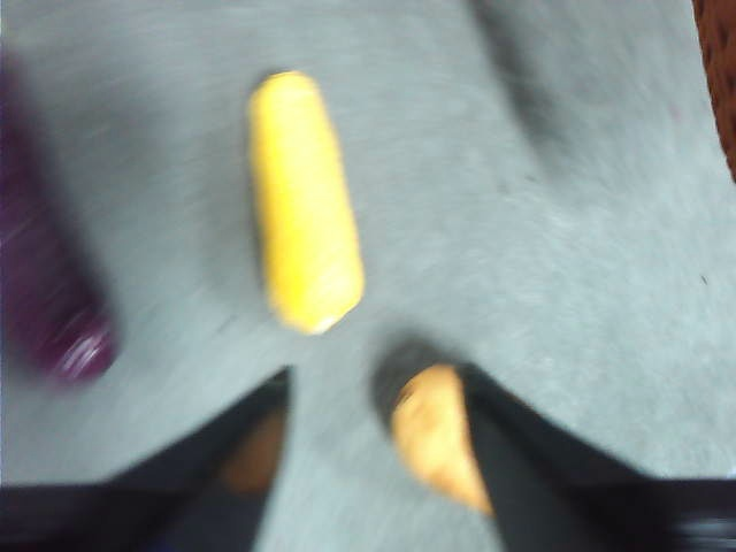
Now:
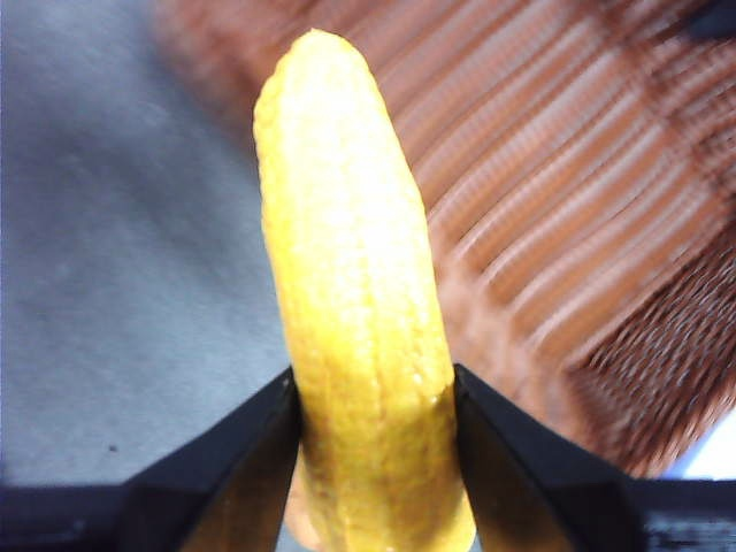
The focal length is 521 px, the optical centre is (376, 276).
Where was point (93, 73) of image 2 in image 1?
out of view
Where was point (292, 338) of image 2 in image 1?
moved
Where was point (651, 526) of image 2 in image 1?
on the gripper
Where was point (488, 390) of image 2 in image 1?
on the gripper
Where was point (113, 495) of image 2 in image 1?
on the gripper
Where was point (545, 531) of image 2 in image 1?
on the gripper
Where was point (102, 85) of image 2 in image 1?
out of view
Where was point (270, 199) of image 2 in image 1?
moved
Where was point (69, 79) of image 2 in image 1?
out of view
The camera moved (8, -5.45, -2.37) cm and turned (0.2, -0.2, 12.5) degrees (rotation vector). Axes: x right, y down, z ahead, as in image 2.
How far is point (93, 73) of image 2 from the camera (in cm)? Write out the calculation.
Match in image 1: out of view, so can't triangulate
Depth ≈ 34.4 cm
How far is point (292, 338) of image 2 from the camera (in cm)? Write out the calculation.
Match in image 1: it moved, so can't triangulate
Depth ≈ 11.0 cm
